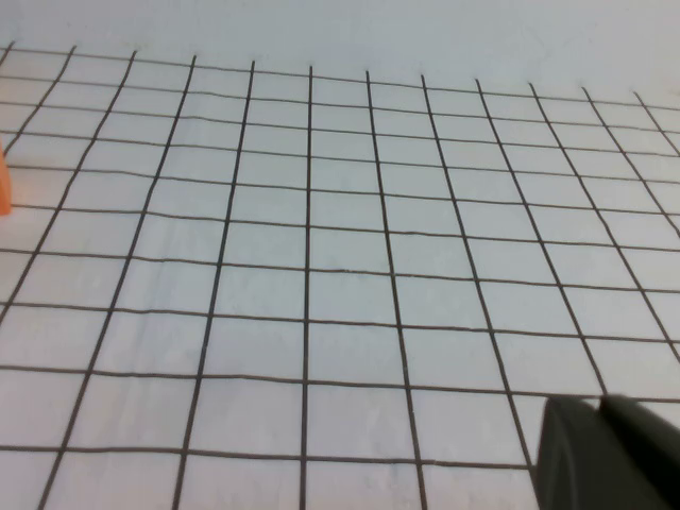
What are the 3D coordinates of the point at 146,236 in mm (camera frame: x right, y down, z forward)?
(-106, -15, 368)

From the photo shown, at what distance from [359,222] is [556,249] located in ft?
0.402

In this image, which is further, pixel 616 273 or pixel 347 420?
pixel 616 273

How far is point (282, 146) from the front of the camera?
450 mm

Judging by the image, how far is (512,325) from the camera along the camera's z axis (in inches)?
13.68

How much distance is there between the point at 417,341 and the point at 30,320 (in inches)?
7.55

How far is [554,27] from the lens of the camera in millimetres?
520

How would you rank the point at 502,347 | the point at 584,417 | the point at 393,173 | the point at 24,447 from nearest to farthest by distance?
the point at 584,417
the point at 24,447
the point at 502,347
the point at 393,173

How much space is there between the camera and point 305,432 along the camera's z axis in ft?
0.931

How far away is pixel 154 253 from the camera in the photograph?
0.359m

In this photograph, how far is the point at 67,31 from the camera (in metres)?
0.511

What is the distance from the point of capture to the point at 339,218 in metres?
0.398

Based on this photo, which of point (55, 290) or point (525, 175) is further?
point (525, 175)

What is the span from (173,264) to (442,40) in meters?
0.305

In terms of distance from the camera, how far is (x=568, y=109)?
0.528 metres

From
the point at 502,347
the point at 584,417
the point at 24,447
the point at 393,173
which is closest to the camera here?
the point at 584,417

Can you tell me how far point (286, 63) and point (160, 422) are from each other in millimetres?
344

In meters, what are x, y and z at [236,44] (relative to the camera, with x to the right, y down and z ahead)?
(-0.077, -0.177, 0.521)

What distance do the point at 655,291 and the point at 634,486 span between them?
335 millimetres

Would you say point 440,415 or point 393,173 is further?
point 393,173

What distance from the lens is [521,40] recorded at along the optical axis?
1.728ft

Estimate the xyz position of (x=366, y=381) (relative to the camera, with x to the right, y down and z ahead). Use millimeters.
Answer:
(17, 58, 309)

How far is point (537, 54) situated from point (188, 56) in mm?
285
